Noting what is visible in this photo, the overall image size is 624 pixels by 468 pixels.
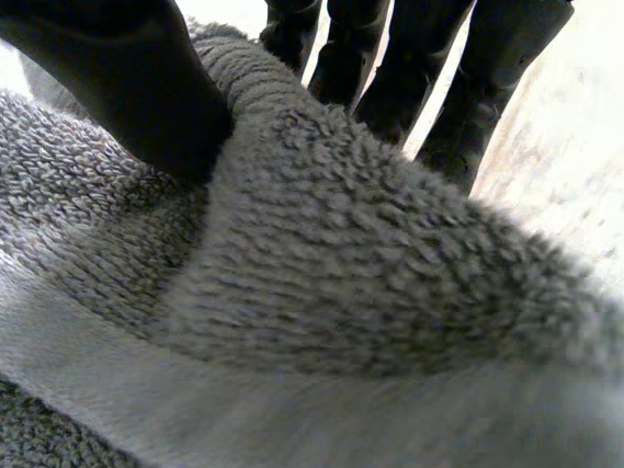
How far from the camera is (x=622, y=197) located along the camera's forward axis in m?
0.592

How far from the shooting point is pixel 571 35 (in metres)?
0.681

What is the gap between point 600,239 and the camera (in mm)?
588

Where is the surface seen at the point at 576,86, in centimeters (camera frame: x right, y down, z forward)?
(40.3, -22.6, 66.0)

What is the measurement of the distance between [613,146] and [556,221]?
135 mm

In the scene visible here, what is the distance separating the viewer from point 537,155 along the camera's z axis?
0.658 metres

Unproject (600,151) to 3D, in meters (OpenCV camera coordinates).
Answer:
(0.413, -0.118, 0.623)

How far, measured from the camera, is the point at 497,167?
2.226ft

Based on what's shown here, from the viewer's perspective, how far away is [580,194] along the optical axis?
617 mm

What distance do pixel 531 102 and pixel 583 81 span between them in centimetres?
7.5

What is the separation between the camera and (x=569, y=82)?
0.666 m

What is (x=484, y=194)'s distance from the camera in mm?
674

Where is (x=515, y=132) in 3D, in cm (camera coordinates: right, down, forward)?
(32.1, -16.1, 68.3)

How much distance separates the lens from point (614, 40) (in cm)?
65.4
